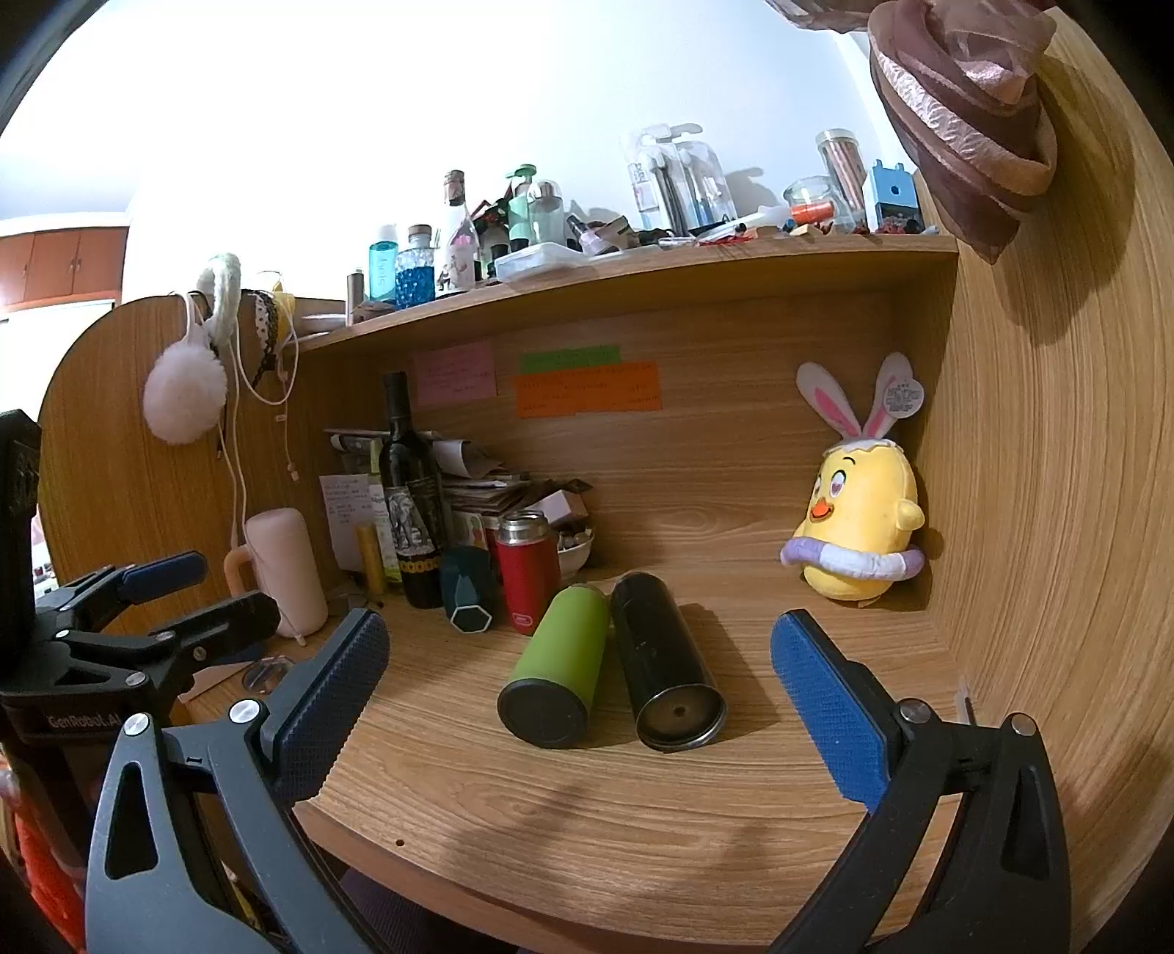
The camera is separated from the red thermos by 17 in.
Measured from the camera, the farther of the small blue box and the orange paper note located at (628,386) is the orange paper note.
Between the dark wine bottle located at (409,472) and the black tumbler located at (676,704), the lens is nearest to the black tumbler.
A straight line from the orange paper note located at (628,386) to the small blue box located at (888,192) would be 16 in long.
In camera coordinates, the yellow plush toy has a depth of 15 in.
